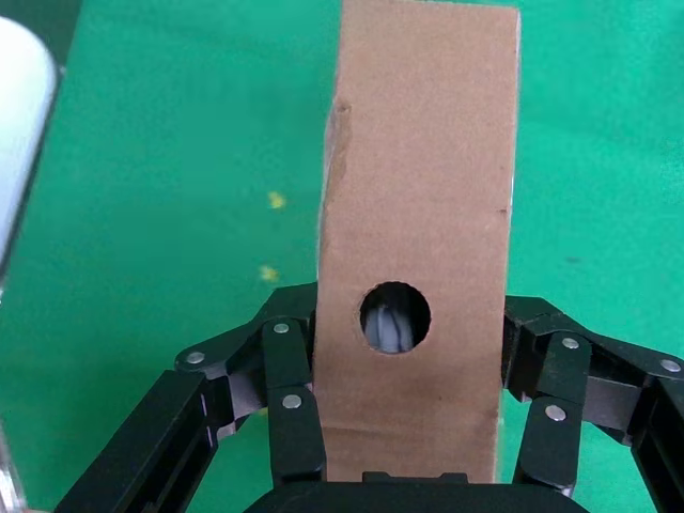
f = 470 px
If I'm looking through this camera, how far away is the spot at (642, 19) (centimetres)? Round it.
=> 44
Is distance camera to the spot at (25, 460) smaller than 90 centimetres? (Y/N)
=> Y.
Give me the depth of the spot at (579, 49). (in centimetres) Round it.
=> 44
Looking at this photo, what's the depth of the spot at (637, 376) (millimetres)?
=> 101
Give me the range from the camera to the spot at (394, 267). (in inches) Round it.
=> 5
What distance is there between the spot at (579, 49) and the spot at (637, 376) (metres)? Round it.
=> 0.44
